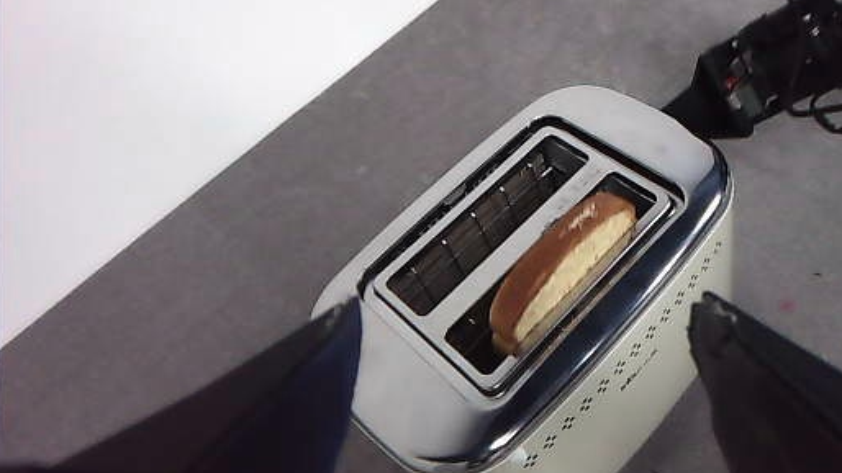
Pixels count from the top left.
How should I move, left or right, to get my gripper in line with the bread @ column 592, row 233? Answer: Right.
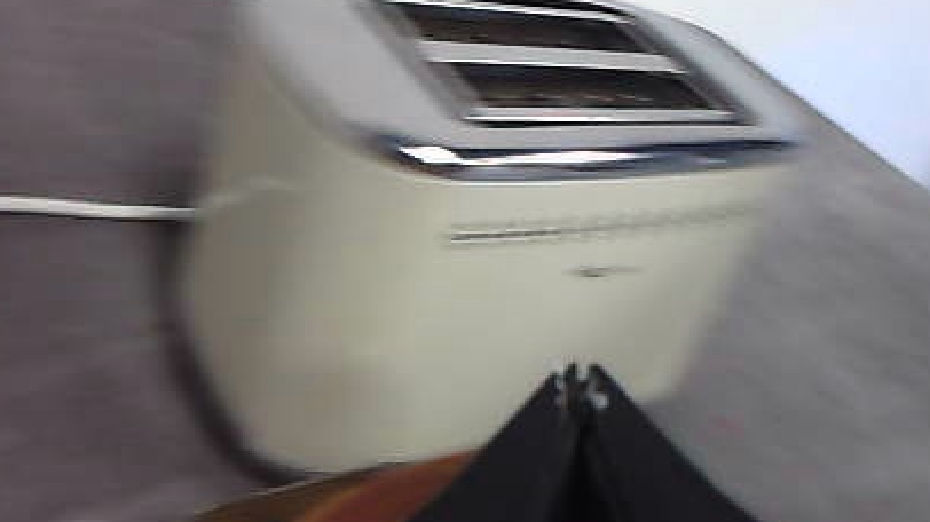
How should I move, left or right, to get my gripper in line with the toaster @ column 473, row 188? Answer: Left.
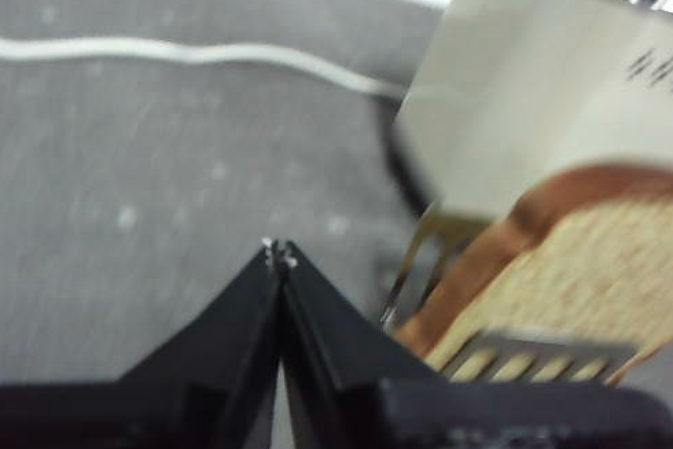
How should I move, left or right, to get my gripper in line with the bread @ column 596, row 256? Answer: Right.
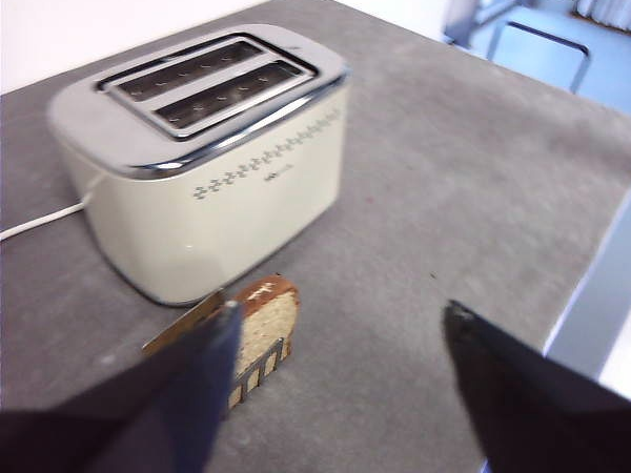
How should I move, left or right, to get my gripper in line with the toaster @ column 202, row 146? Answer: Left.
